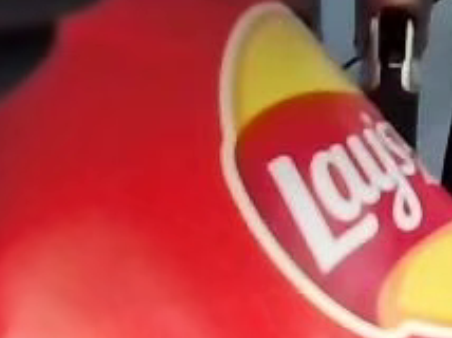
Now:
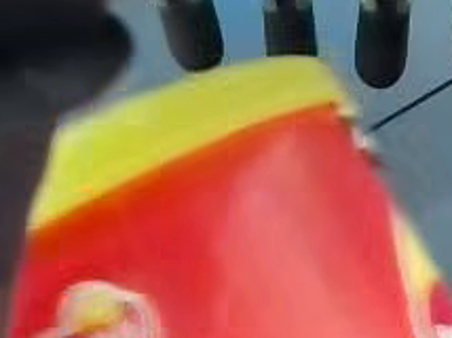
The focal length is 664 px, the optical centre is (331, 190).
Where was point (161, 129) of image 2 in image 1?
moved
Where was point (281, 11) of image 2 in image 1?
moved
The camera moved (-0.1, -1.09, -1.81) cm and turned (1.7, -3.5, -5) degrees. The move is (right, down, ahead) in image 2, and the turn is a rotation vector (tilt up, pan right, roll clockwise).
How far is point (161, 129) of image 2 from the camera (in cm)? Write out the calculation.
Same point in image 1: it moved, so can't triangulate
Depth by eye ≈ 8.8 cm
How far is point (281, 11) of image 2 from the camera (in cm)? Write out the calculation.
Same point in image 1: it moved, so can't triangulate
Depth by eye ≈ 14.9 cm
